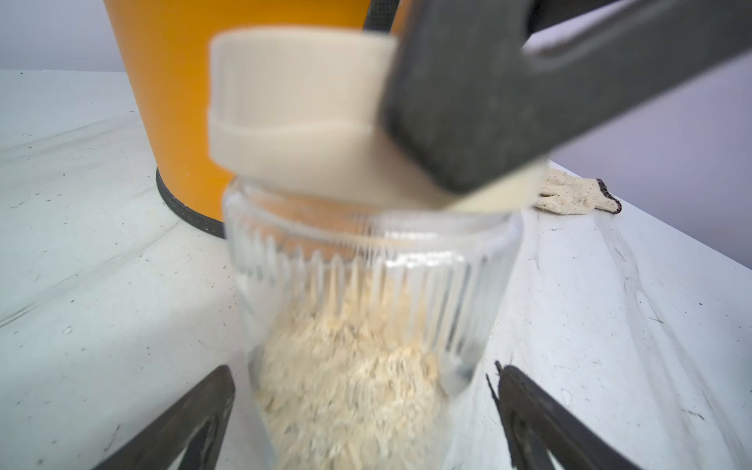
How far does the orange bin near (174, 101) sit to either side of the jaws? Left by 11.9 centimeters
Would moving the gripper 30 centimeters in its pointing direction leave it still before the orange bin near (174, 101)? No
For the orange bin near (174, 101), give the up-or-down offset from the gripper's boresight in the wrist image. Up by 8.2 centimeters
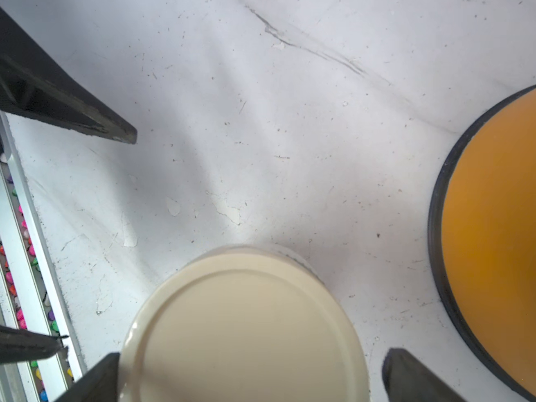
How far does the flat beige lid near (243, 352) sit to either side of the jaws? Left by 0.3 centimeters
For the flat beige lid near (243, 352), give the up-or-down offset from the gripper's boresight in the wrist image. Up by 1.1 centimeters
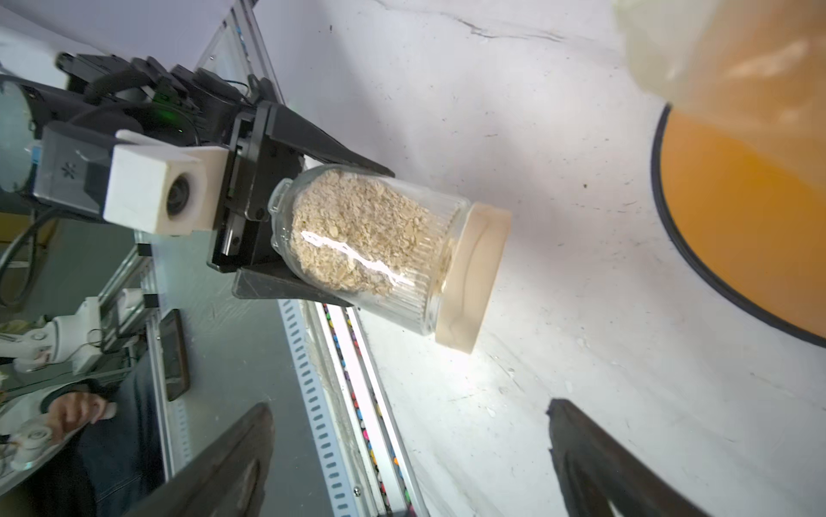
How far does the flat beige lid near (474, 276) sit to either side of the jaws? Right by 2.9 centimeters
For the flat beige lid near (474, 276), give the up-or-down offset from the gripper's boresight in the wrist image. Up by 2.1 centimeters
